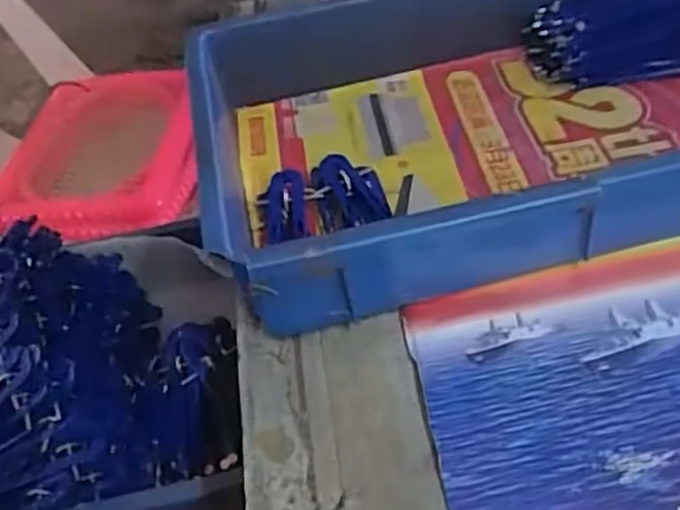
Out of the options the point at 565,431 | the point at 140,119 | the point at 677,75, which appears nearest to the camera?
the point at 565,431

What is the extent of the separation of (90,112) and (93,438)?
0.784 m

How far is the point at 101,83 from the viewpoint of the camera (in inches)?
46.48

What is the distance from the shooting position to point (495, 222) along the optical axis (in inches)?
14.97

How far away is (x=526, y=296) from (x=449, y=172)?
0.429 ft

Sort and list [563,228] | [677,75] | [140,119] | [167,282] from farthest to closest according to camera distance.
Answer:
[140,119]
[167,282]
[677,75]
[563,228]

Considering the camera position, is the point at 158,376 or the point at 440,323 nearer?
the point at 440,323

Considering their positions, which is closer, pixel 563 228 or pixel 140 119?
pixel 563 228

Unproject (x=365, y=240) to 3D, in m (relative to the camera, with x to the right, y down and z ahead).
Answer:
(0.014, -0.007, 0.375)

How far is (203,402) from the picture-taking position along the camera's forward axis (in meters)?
0.549

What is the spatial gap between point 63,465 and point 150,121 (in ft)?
2.305

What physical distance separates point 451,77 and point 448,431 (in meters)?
0.343

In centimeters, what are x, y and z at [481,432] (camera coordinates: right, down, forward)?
(7.5, 9.4, 36.5)

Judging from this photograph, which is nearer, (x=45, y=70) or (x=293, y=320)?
(x=293, y=320)

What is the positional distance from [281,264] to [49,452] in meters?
0.254

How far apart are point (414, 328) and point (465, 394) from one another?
0.190 feet

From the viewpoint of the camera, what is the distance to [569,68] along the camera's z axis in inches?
21.98

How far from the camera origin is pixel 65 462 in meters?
0.507

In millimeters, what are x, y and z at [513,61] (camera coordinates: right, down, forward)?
(149, -165, 609)

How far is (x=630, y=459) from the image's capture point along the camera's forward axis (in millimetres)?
340

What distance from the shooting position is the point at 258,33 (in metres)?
0.593

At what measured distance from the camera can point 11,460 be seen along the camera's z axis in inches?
20.69

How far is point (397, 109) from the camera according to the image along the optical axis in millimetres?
591
